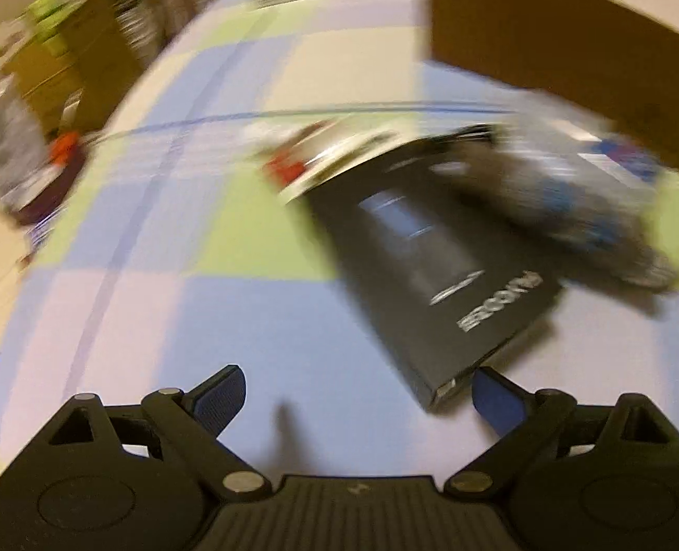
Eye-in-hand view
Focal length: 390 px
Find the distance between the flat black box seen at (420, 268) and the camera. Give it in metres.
0.172 metres.
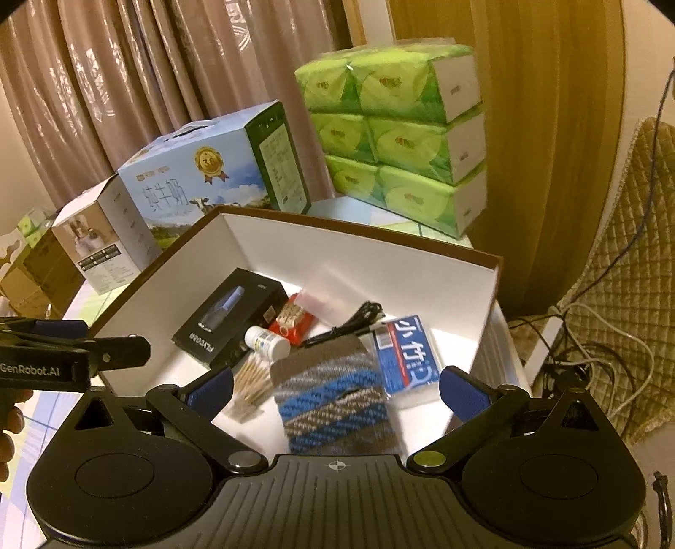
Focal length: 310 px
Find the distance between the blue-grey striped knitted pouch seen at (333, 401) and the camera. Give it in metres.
0.245 metres.
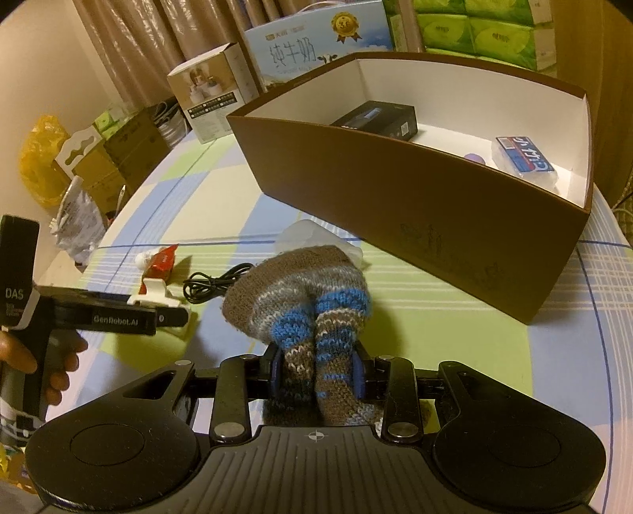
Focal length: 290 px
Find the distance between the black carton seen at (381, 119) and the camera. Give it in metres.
0.334 metres.
